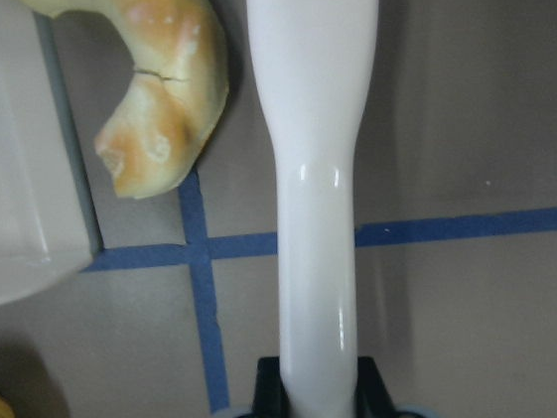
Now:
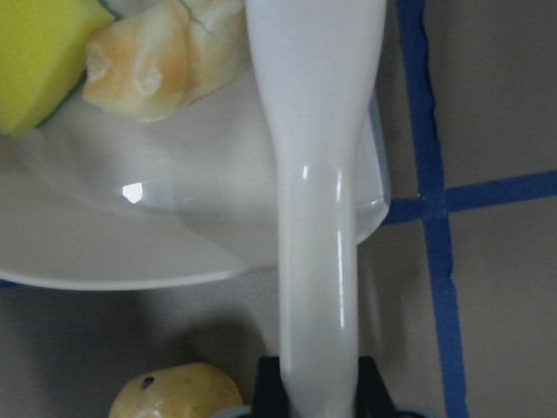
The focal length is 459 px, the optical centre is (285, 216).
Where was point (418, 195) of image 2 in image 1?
[185, 242]
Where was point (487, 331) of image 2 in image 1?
[248, 369]
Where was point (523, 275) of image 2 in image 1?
hidden
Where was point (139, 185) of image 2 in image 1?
out of view
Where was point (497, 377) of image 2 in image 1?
hidden
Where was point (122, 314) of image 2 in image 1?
out of view
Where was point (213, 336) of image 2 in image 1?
out of view
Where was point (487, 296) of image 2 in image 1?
[248, 337]
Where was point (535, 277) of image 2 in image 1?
hidden
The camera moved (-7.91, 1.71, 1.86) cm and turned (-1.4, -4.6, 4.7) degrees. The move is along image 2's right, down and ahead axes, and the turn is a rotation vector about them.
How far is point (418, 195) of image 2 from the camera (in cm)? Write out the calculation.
Same point in image 1: (185, 242)
Lens distortion: small
With the camera's turn undone = (185, 242) rotated by (1.4, 4.6, -4.7) degrees = (225, 237)
Shift in x = 225 − 418 = -193 px
Pixels from centre = 225 − 285 = -60 px
Depth = (focal length × move right − pixels from centre × move ahead) / shift = (459 × (-7.91) − (-60) × 1.86) / (-193) = (-3630.69 − (-111.6)) / (-193) = -3519.09 / (-193) = 18.2 cm
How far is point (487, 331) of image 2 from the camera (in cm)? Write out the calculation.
Same point in image 1: (248, 369)
Lens distortion: small
With the camera's turn undone = (248, 369) rotated by (1.4, 4.6, -4.7) degrees = (297, 357)
Shift in x = 297 − 487 = -190 px
Pixels from centre = 297 − 285 = 12 px
Depth = (focal length × move right − pixels from centre × move ahead) / shift = (459 × (-7.91) − 12 × 1.86) / (-190) = (-3630.69 − 22.32) / (-190) = -3653.01 / (-190) = 19.2 cm
